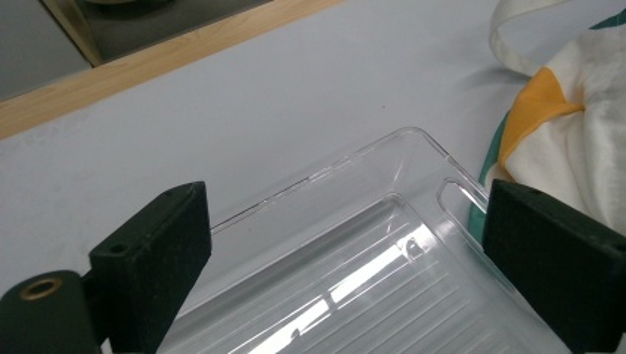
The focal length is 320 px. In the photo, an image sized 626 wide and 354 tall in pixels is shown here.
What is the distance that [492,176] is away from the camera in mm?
246

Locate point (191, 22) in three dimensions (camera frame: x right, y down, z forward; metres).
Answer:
(-0.564, -0.714, 1.471)

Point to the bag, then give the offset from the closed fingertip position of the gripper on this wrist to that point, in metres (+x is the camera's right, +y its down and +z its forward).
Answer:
[583,126], offset (0.161, -0.040, 0.087)

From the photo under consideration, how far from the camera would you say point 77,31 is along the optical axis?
3.818 feet

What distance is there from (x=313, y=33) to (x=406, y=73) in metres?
0.122

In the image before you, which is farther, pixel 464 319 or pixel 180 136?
pixel 180 136

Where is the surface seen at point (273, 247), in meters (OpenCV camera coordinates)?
(-0.029, 0.051, 0.233)

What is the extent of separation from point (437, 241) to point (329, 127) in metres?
0.135

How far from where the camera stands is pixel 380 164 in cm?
26.9

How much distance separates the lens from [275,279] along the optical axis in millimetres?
220

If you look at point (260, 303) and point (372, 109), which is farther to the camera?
point (372, 109)

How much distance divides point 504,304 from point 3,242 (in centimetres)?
36.8

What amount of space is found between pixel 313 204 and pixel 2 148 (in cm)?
30.5

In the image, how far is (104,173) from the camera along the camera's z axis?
280mm

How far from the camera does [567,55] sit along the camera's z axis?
0.269 meters

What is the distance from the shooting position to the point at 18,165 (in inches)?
11.43

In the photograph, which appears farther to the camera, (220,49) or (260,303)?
(220,49)

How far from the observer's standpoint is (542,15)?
37.1 centimetres
